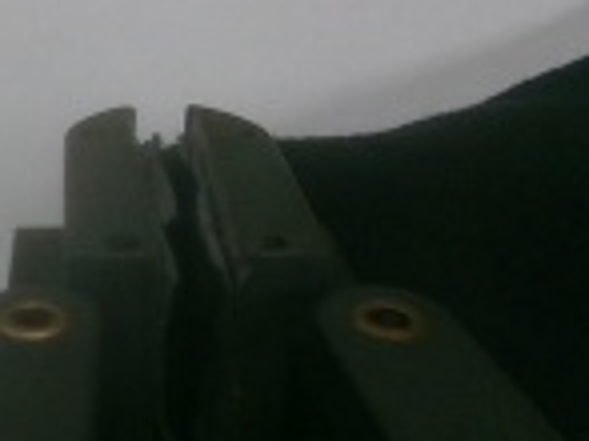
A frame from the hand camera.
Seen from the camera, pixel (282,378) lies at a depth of 88 millimeters.
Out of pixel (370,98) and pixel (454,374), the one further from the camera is pixel (370,98).
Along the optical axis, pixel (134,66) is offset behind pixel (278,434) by 122 millimeters.
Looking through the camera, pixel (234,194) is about 96 millimeters away.
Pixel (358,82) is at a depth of 236 millimeters.
